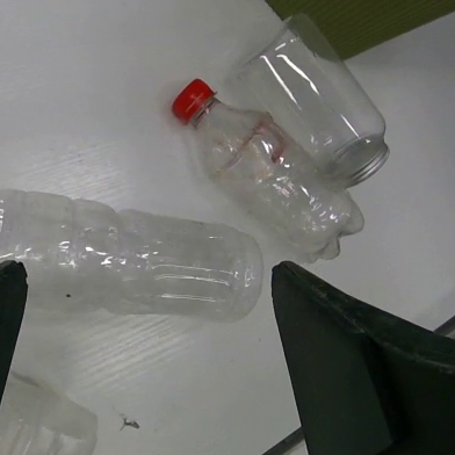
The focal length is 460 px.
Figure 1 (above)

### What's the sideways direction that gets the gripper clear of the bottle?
right

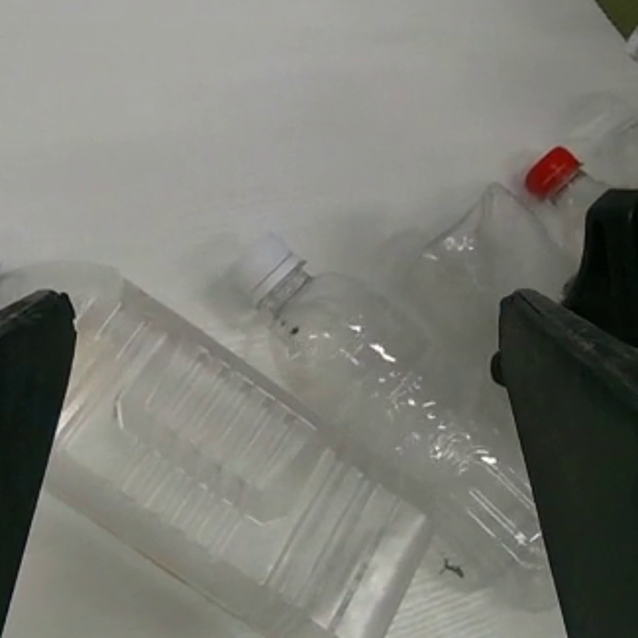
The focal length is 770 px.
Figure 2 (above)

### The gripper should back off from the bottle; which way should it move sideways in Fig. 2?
right

